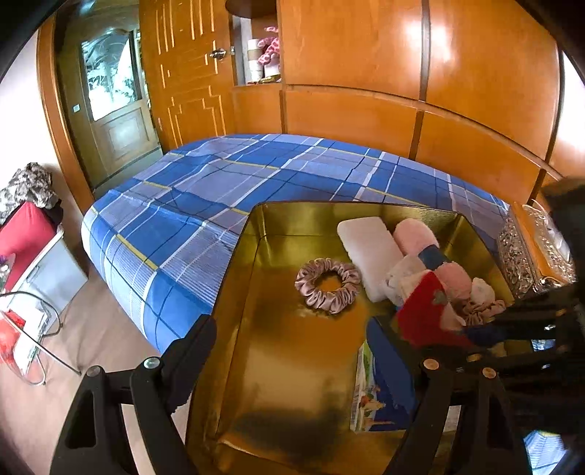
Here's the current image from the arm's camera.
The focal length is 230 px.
### Depth reading at the bed at pixel (227, 205)? Roughly is fine. Write numbers in words.
Thirty-five centimetres

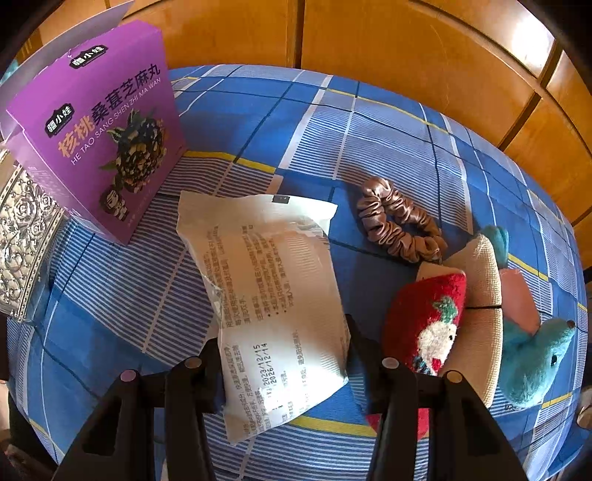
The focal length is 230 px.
### Depth reading at the satin scrunchie at pixel (399, 221)? Roughly is fine. Write numbers in words.
Fifteen centimetres

